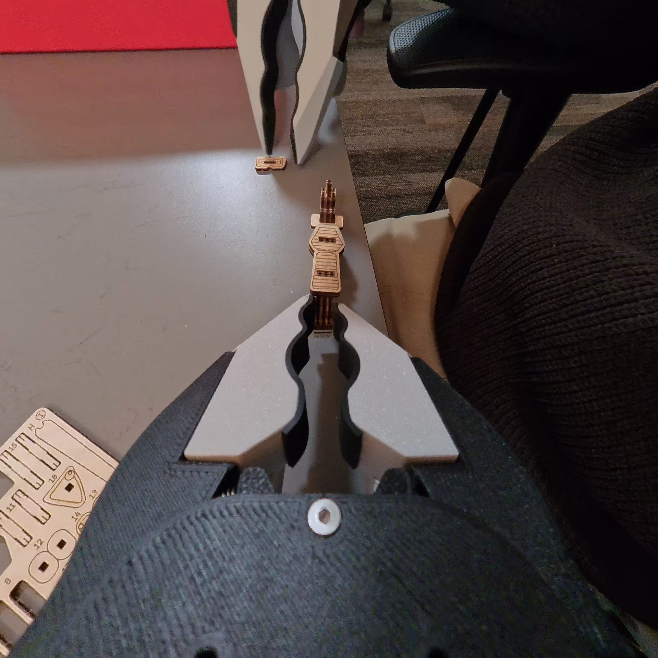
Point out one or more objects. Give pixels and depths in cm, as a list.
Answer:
- wooden model (325, 259): 14.2 cm
- red mat (107, 25): 23.8 cm
- black office chair (516, 53): 22.6 cm
- grey table (124, 249): 18.5 cm
- dark knitted sleeve (551, 320): 14.7 cm

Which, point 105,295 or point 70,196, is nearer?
point 105,295

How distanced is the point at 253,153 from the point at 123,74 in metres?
0.152

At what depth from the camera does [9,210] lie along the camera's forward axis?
0.191 meters

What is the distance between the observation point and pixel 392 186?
1.172m

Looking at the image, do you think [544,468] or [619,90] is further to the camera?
[619,90]

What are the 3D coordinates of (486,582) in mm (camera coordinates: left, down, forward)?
(-24, 39, 43)

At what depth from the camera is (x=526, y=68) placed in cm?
22.5

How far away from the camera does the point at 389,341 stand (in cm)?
10.3

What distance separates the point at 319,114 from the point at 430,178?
121.5 cm

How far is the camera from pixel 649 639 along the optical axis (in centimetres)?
19.7

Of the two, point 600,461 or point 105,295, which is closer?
point 600,461

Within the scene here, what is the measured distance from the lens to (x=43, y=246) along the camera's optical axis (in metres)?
0.183

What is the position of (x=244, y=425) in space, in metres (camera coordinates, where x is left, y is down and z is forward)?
(0.022, 0.025, 0.071)

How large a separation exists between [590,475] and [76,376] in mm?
290

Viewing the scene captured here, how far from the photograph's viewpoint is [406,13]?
5.380 feet

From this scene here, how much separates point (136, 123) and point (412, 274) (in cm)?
27.2

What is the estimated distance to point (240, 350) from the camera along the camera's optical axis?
9.7cm
